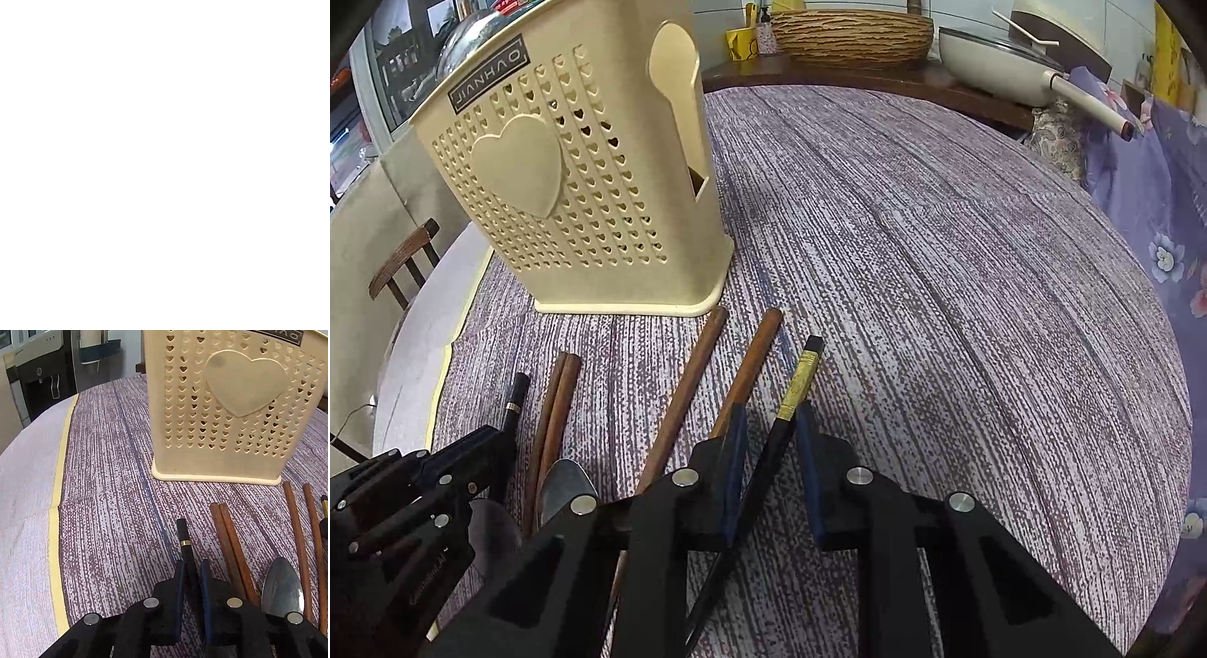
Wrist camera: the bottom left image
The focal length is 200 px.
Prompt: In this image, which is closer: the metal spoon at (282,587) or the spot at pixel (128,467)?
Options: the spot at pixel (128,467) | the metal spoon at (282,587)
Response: the metal spoon at (282,587)

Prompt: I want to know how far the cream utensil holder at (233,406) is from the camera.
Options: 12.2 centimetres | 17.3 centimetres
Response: 12.2 centimetres

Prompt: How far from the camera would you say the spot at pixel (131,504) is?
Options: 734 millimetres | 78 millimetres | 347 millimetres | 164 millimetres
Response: 164 millimetres

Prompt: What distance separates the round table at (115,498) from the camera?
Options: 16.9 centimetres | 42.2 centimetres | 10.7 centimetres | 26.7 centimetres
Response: 16.9 centimetres

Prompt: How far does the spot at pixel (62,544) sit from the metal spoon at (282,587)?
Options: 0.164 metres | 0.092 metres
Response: 0.164 metres

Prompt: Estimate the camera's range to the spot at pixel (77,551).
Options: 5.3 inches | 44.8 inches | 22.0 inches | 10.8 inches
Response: 5.3 inches

